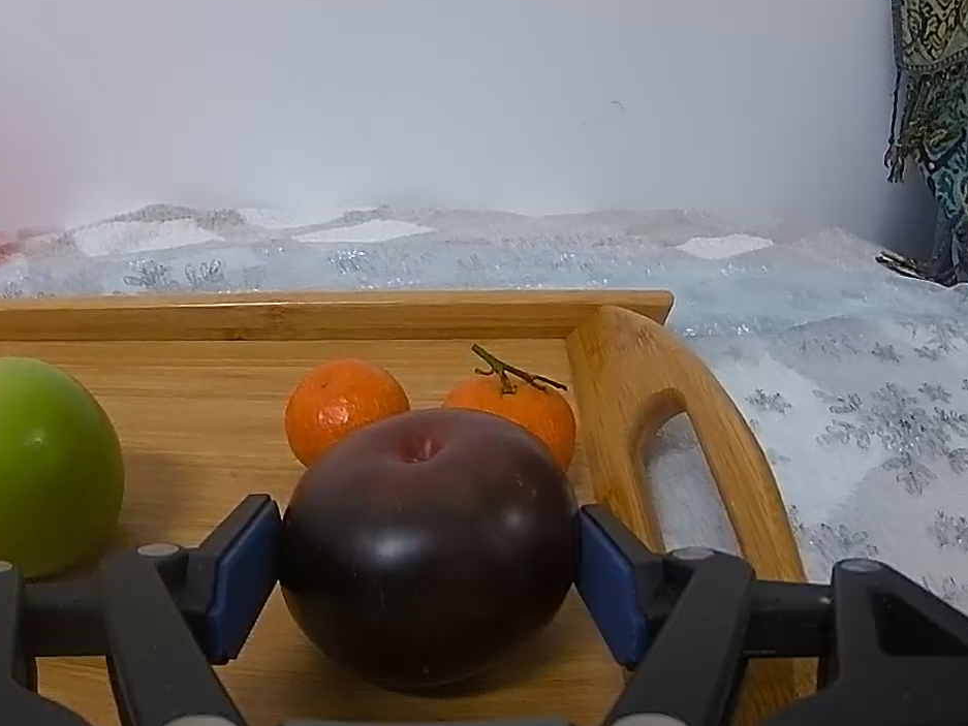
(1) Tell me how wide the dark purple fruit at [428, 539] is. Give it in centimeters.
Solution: 5 cm or so.
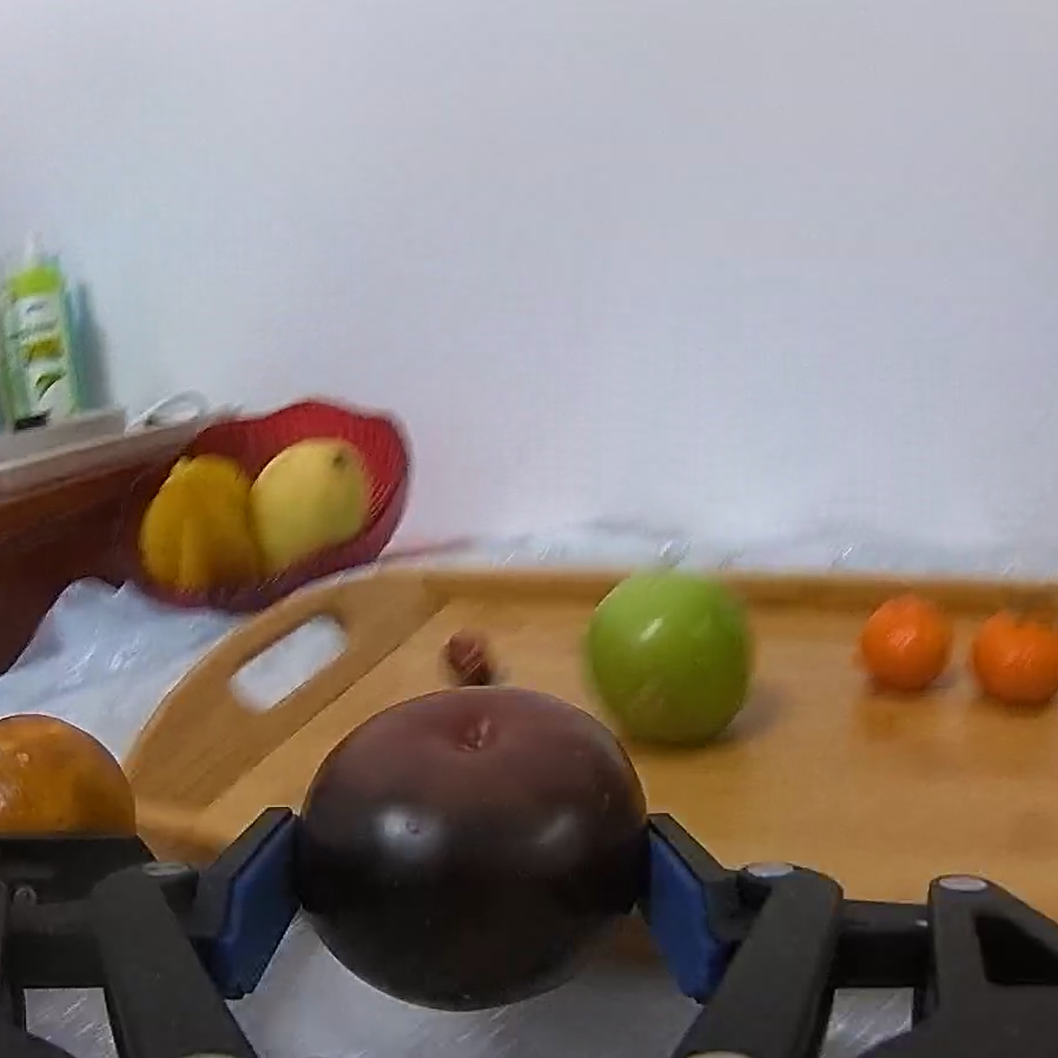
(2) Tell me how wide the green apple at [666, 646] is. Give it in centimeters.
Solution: 5 cm or so.
